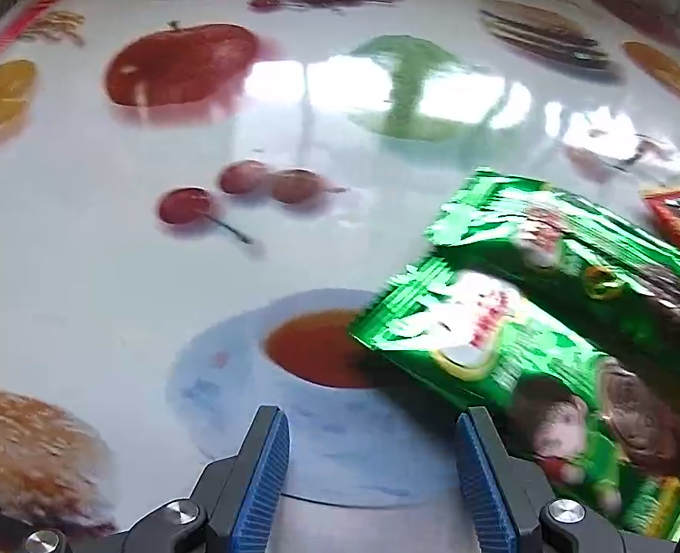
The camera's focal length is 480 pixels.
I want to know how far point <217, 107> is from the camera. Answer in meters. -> 0.202 m.
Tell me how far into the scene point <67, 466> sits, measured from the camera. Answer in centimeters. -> 11.7 cm.
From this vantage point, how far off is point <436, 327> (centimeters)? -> 13.6 cm.
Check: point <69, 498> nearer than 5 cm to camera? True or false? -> False.
